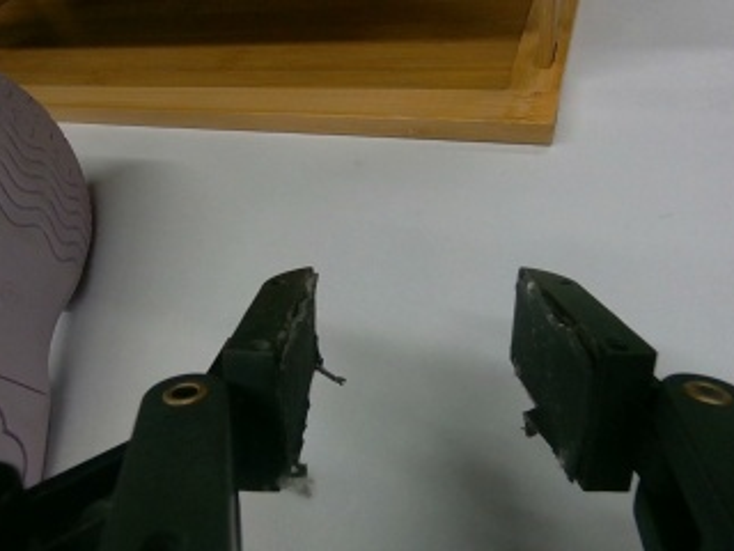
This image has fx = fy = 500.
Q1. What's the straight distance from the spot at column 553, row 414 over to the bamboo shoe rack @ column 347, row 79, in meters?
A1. 0.189m

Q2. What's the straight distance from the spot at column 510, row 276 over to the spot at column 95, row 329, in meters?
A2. 0.143m

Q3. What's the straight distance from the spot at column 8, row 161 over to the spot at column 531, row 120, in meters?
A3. 0.178m

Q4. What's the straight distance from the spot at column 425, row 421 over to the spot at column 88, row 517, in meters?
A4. 0.086m

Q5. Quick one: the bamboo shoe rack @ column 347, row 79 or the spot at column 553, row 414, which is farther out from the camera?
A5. The bamboo shoe rack @ column 347, row 79

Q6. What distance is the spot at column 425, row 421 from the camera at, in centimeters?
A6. 13.2cm

